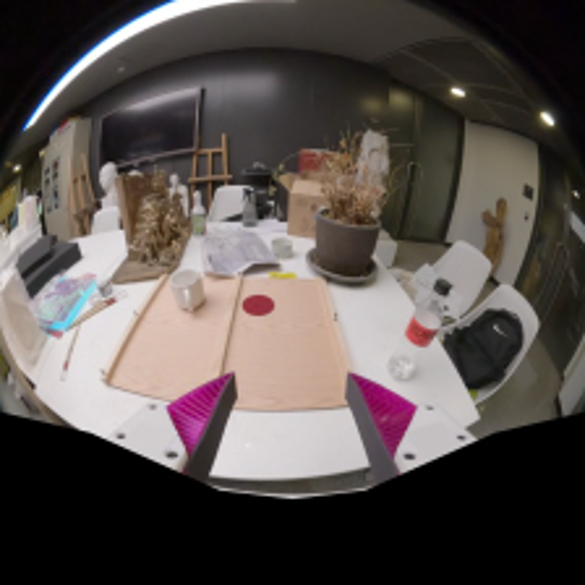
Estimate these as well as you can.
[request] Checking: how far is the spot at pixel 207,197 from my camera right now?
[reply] I'd say 95.2in.
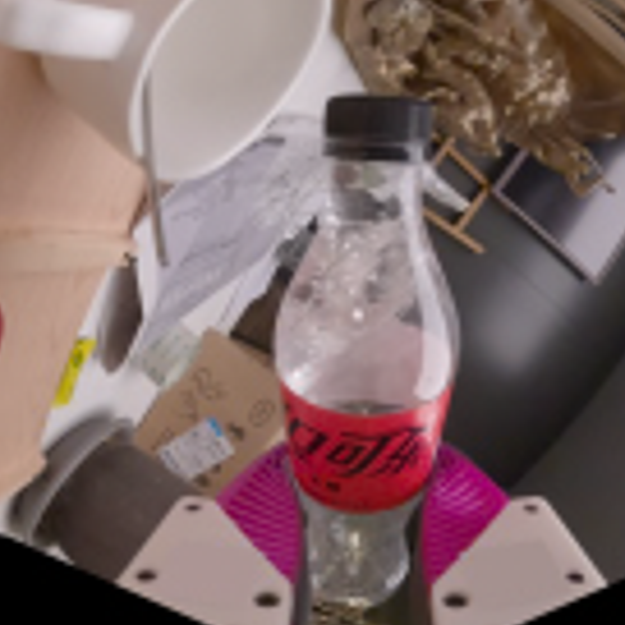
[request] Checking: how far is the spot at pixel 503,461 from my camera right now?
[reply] I'd say 97.2in.
